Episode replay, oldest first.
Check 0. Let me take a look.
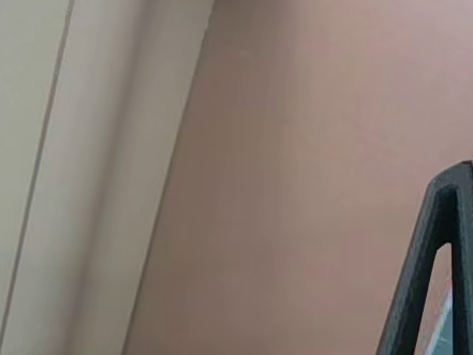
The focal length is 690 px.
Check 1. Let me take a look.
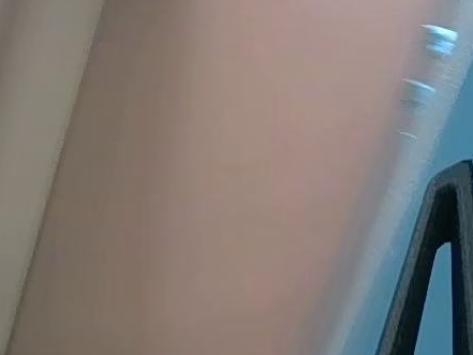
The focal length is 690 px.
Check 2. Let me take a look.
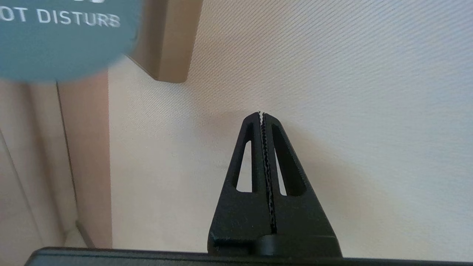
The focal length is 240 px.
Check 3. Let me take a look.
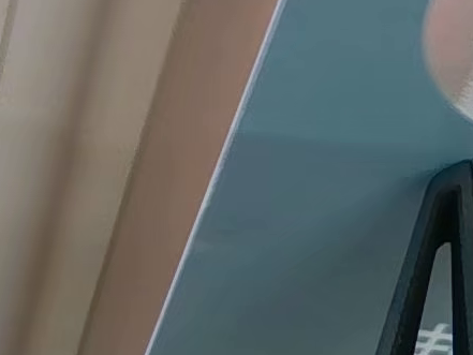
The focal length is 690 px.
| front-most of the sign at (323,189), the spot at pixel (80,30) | The sign at (323,189). |
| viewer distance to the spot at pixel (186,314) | 125mm. |
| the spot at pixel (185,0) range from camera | 518mm. |
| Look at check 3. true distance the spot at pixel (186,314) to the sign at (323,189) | 33mm. |
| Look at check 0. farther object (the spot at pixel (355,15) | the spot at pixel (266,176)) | The spot at pixel (266,176). |
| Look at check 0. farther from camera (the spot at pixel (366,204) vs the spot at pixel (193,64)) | The spot at pixel (193,64). |
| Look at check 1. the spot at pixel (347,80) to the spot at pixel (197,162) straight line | 111mm. |
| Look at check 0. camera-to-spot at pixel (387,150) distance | 341mm. |
